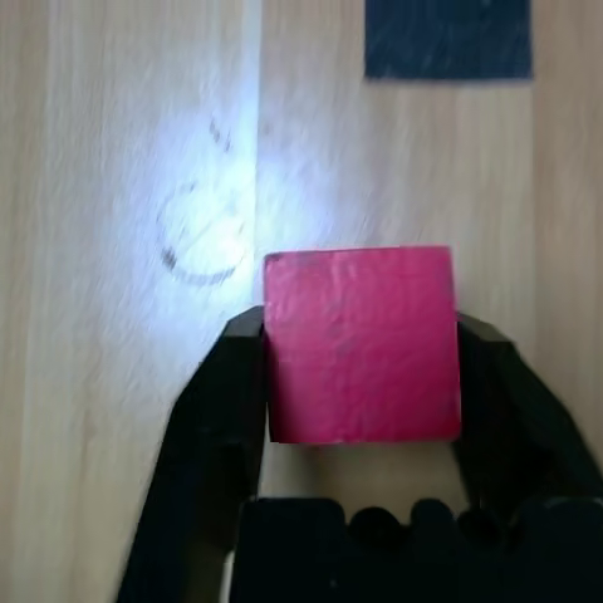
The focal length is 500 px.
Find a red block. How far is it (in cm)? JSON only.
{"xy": [361, 343], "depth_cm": 10.5}
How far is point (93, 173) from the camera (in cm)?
15.4
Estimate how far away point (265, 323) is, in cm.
10.7
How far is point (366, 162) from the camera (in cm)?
15.0
